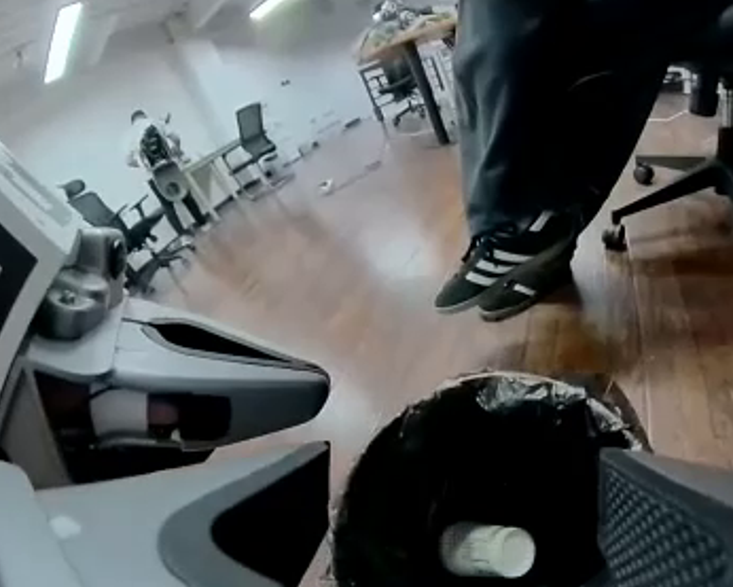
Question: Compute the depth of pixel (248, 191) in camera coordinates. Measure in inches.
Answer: 176.9 inches

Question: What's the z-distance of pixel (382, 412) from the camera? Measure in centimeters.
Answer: 62.9 centimeters

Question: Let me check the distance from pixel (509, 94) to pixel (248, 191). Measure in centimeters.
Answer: 466.6 centimeters

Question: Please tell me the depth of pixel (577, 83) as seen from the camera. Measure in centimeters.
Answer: 33.8 centimeters

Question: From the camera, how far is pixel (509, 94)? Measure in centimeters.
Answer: 36.1 centimeters

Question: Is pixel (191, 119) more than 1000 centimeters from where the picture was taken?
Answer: no

